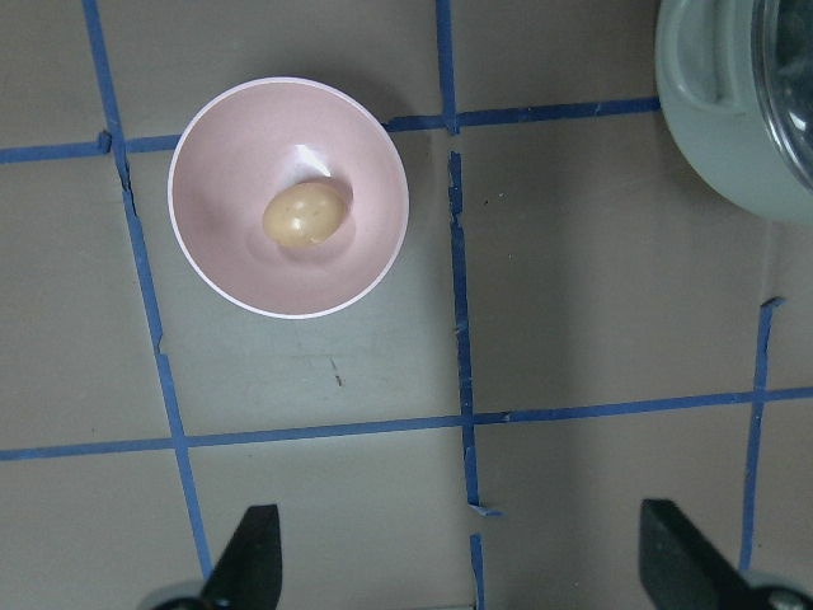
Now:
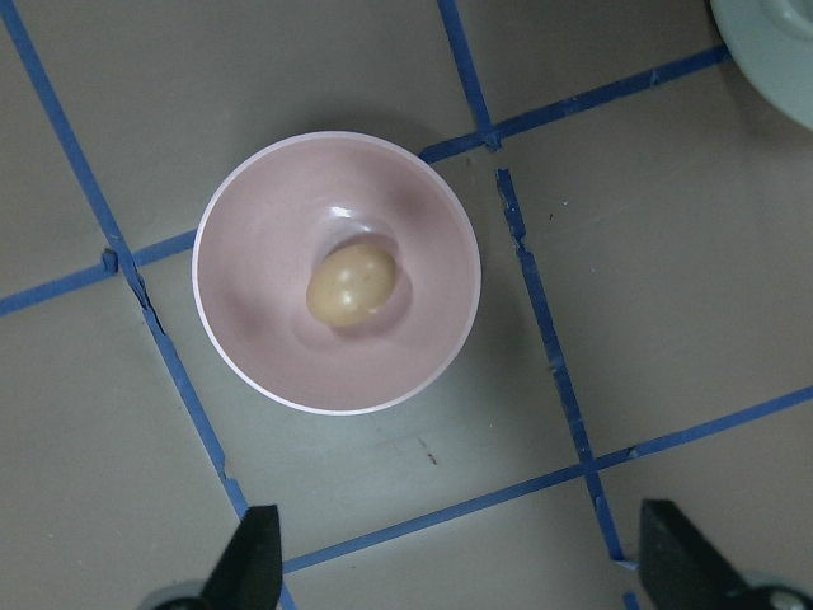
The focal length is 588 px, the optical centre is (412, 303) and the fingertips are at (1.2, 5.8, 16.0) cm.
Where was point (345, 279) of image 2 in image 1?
[299, 209]
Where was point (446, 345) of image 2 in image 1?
[367, 280]
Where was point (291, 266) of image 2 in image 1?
[257, 186]
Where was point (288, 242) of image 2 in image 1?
[260, 165]
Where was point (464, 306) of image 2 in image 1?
[389, 255]
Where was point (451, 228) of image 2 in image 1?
[394, 189]
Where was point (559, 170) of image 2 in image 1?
[501, 166]
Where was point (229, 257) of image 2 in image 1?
[205, 165]
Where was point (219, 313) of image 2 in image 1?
[185, 209]
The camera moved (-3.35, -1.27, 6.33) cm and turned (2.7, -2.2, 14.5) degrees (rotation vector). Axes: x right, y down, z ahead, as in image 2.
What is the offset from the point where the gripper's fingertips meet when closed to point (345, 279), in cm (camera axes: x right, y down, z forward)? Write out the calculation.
Match in image 1: (299, 209)
Lens distortion: small
Without the rotation = (299, 209) rotated by (-2.7, 2.2, -14.5) degrees = (306, 266)
Shift in x = 306 - 345 = -39 px
Pixels from centre = 306 - 412 = -106 px
Depth = (focal length · move right - pixels from centre · move ahead) / shift = (588 · (-3.35) - (-106) · 6.33) / (-39) = (-1969.8 - (-670.98)) / (-39) = -1298.82 / (-39) = 33.3 cm
Right of the camera = (x - centre x) · depth / focal length = (345 - 412) · 33.3 / 588 = -3.8 cm
Down from the camera = (y - centre y) · depth / focal length = (279 - 303) · 33.3 / 588 = -1.4 cm
Offset = (right, down, depth) - fingertips = (-3.8, -1.4, 33.3) - (1.2, 5.8, 16.0) = (-5.0, -7.2, 17.3) cm
Is that point where the fingertips would close? no
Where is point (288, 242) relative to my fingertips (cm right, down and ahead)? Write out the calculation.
Match in image 1: (260, 165)
Lens distortion: small
Without the rotation = (260, 165) rotated by (-2.7, 2.2, -14.5) degrees = (259, 234)
Shift in x = 259 - 288 = -29 px
Pixels from centre = 259 - 412 = -153 px
Depth = (focal length · move right - pixels from centre · move ahead) / shift = (588 · (-3.35) - (-153) · 6.33) / (-29) = (-1969.8 - (-968.49)) / (-29) = -1001.31 / (-29) = 34.5 cm
Right of the camera = (x - centre x) · depth / focal length = (288 - 412) · 34.5 / 588 = -7.3 cm
Down from the camera = (y - centre y) · depth / focal length = (242 - 303) · 34.5 / 588 = -3.6 cm
Offset = (right, down, depth) - fingertips = (-7.3, -3.6, 34.5) - (1.2, 5.8, 16.0) = (-8.5, -9.4, 18.5) cm
Is that point where the fingertips would close? no
